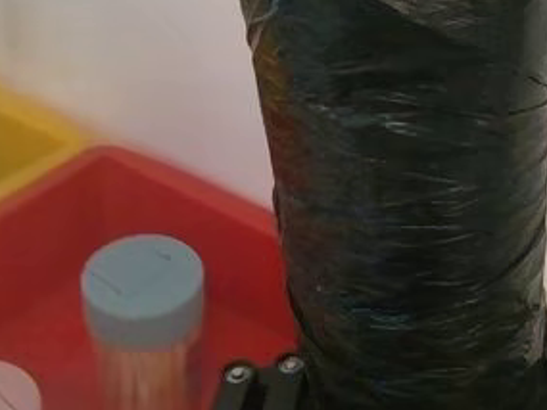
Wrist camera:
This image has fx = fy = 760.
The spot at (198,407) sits thirty-eight centimetres from the camera.
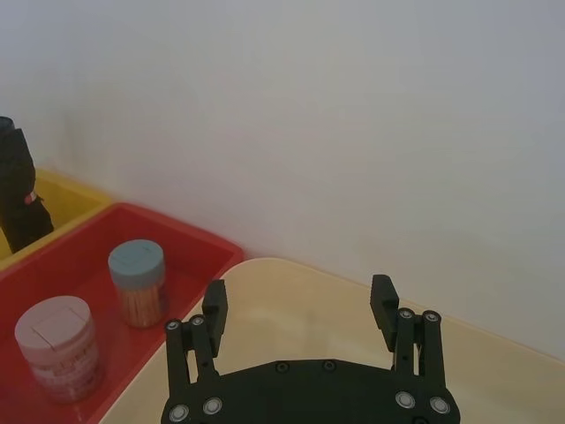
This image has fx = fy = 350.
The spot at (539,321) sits thirty centimetres from the camera.
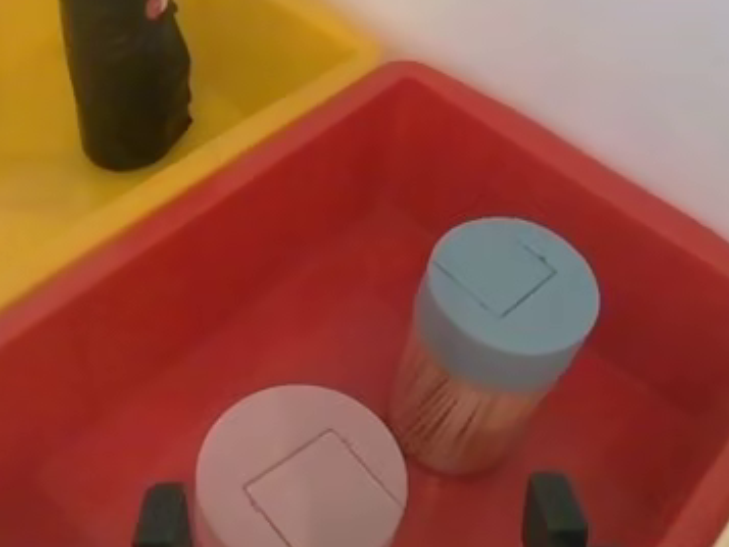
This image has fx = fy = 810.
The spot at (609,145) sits twenty-nine centimetres from the camera.
